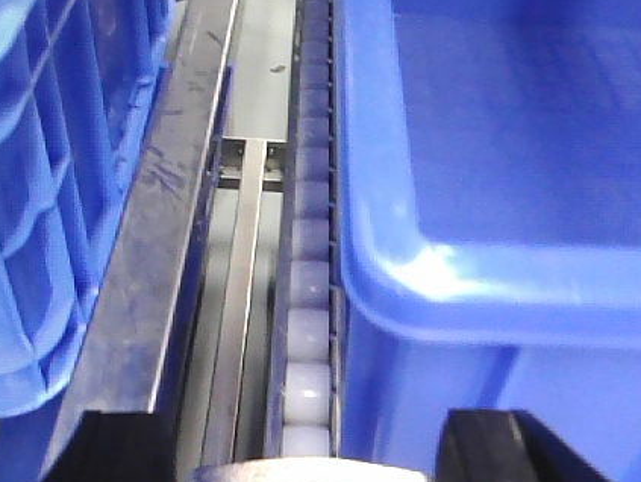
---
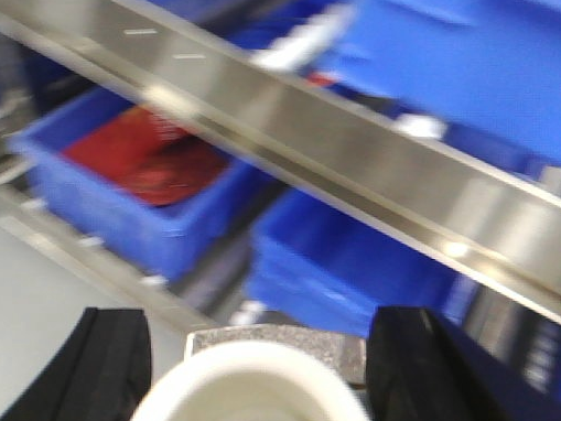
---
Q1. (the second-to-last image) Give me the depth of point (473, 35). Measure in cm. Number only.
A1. 59.3

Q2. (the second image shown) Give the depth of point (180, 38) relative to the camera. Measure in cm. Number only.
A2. 49.0

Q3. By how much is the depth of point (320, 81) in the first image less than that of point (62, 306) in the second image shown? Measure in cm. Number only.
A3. 66.3

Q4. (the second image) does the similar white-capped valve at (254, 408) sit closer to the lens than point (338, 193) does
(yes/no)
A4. Yes.

